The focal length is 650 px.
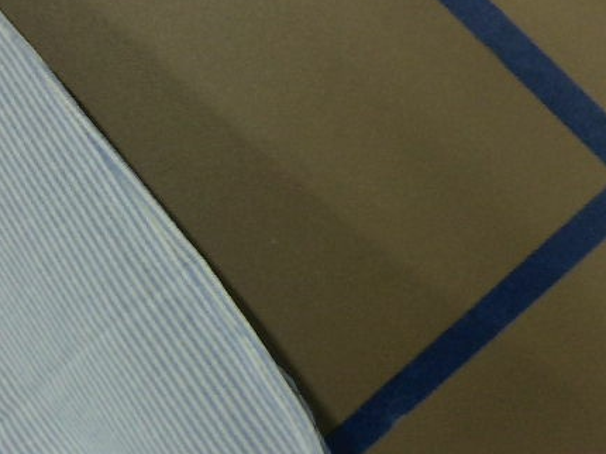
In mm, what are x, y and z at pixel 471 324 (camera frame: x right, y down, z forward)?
(47, 27, 186)

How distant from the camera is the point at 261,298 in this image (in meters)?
0.19

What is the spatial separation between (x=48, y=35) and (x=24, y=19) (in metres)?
0.01

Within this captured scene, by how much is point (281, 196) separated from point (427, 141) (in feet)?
0.15

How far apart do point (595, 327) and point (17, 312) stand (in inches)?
6.50

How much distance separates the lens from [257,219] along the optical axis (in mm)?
192

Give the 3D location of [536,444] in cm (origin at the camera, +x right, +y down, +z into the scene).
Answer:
(6.3, 5.9, 18.5)

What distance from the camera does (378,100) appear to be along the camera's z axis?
187mm

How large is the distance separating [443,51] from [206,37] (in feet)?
0.23

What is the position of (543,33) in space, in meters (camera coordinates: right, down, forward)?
(0.067, -0.054, 0.182)

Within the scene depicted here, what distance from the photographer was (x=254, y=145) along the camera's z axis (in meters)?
0.19

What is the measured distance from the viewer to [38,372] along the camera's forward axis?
192 millimetres

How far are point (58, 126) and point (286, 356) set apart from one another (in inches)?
3.85

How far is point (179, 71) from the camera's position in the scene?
19.4cm

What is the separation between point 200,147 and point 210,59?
0.03 meters

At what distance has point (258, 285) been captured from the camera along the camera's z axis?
7.57 inches

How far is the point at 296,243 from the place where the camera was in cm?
19.1

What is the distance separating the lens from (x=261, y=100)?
191 mm
